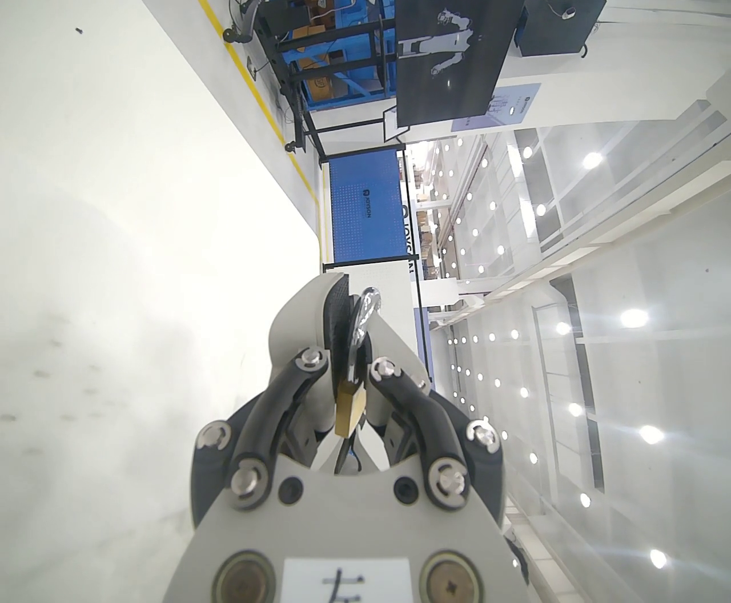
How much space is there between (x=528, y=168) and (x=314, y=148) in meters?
3.476

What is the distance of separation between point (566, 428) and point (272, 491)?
215.02 inches

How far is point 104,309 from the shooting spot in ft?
0.559

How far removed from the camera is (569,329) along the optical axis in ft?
13.109

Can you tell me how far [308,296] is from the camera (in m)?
0.111

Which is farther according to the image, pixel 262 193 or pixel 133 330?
pixel 262 193

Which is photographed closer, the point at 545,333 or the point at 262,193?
the point at 262,193

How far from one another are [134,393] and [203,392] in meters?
0.076

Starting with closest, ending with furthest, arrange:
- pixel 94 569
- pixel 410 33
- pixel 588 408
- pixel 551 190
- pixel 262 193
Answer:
pixel 94 569, pixel 262 193, pixel 410 33, pixel 588 408, pixel 551 190

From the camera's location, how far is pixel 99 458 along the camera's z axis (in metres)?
0.161

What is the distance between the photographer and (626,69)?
2.303 m

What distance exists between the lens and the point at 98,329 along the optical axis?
0.545ft

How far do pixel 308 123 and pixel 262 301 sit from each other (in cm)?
300.3

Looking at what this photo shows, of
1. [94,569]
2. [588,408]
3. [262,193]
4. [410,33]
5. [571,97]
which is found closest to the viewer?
[94,569]

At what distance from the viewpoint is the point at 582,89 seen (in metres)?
2.547

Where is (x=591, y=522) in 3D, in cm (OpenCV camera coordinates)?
(334.2, 312.3, 349.8)

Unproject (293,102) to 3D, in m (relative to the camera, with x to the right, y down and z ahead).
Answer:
(-0.521, -1.677, 2.244)

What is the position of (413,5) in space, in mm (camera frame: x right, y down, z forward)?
(372, -1897, 1615)

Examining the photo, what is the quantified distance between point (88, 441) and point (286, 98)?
2.746 m

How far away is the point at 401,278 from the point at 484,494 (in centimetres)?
310.7

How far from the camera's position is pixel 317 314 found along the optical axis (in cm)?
10.6

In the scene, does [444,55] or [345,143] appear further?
[345,143]

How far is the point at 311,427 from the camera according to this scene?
9.4 centimetres
